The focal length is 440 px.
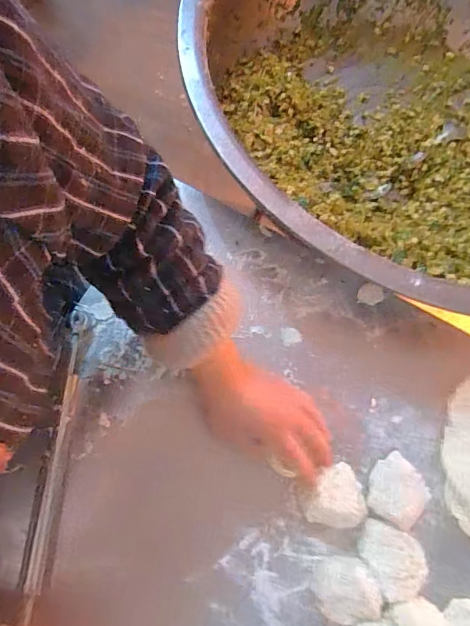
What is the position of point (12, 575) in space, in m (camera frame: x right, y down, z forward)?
(-0.220, 0.251, 0.435)

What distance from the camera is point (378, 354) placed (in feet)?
1.772

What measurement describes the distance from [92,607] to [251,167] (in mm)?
468

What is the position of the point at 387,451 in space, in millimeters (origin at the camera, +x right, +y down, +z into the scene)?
(155, 141, 517)

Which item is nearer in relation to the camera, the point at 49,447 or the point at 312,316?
the point at 49,447

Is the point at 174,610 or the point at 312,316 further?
the point at 312,316

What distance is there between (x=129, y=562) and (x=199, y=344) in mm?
241

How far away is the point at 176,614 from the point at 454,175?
27.22 inches

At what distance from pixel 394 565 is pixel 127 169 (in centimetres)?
44.2

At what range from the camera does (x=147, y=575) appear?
0.454 m

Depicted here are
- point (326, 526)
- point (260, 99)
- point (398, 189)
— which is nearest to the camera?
point (326, 526)

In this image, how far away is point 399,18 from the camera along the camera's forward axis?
2.657ft

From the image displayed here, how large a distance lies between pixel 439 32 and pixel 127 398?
87.9cm

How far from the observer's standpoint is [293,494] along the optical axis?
48.8 centimetres

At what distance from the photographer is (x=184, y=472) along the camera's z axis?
0.498 metres

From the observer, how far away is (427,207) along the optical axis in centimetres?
71.5

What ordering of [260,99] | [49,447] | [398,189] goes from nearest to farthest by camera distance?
[49,447] → [260,99] → [398,189]

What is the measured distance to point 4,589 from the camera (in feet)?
1.409

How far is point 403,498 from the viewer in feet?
1.606

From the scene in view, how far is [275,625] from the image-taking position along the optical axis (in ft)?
1.520

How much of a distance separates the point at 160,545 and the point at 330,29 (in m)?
0.854

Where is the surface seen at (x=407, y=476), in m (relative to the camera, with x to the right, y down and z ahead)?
(0.168, 0.159, 0.498)
